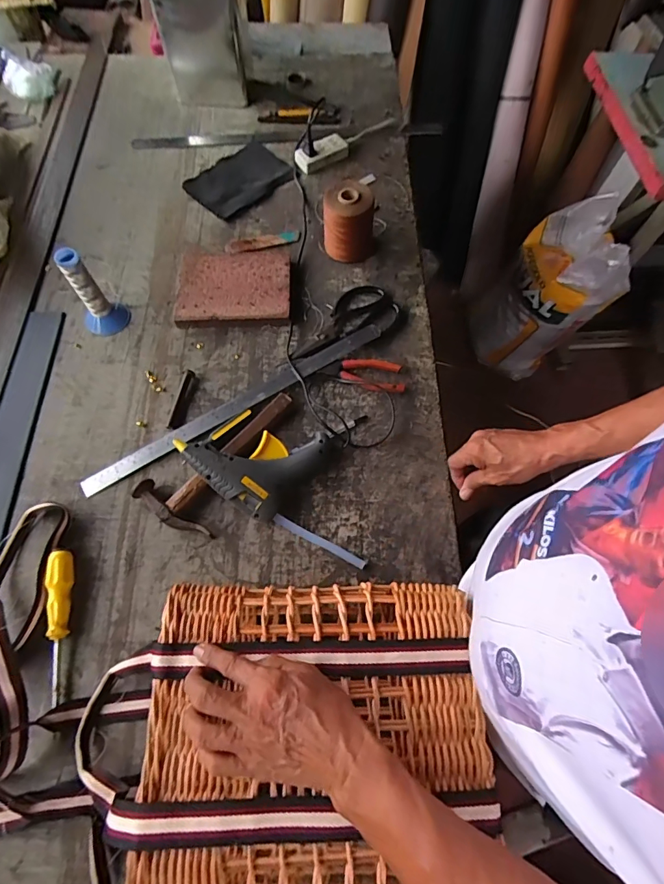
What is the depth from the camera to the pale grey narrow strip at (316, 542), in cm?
56.7
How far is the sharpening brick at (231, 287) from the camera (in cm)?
72.3
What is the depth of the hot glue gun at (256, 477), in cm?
59.3
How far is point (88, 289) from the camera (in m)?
0.625
